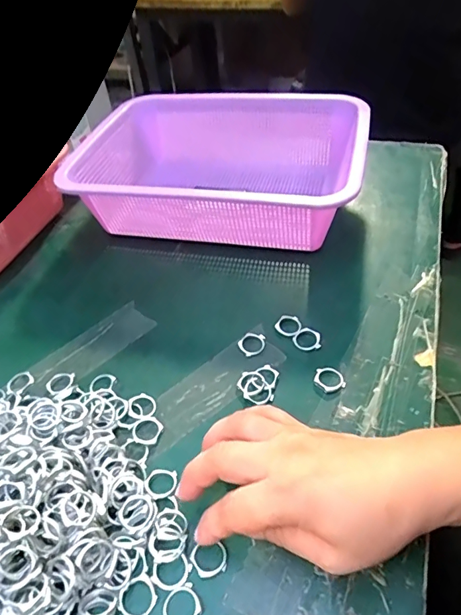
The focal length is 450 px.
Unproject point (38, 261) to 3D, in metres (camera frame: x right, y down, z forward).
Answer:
(-0.207, -0.050, 0.480)

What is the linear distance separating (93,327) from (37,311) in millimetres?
65

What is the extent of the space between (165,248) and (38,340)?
0.522 ft

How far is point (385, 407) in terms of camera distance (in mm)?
327

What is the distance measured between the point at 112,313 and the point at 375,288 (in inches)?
9.67

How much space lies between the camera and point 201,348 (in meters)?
0.379

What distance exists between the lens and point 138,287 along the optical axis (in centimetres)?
44.1

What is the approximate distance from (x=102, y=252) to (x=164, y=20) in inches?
55.55

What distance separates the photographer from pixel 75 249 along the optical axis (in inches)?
19.26

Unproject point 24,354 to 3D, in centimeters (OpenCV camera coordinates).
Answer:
(-18.3, 4.1, 39.5)

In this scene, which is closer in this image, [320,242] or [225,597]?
[225,597]

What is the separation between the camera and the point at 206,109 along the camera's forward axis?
21.73 inches

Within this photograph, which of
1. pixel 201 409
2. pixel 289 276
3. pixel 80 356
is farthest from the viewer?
pixel 289 276

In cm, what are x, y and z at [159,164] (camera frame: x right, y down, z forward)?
(-9.3, -18.8, 58.8)

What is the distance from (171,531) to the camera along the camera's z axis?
274 millimetres

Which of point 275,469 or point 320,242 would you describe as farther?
point 320,242

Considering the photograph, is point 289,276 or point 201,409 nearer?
point 201,409

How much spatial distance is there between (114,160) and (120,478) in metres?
0.382

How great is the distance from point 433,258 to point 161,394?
0.288 m

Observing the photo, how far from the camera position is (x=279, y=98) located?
52.4 centimetres

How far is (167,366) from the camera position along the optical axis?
37.0 centimetres

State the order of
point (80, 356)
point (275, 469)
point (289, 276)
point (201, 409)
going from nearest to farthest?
point (275, 469)
point (201, 409)
point (80, 356)
point (289, 276)

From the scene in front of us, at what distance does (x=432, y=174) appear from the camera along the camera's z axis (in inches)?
20.52
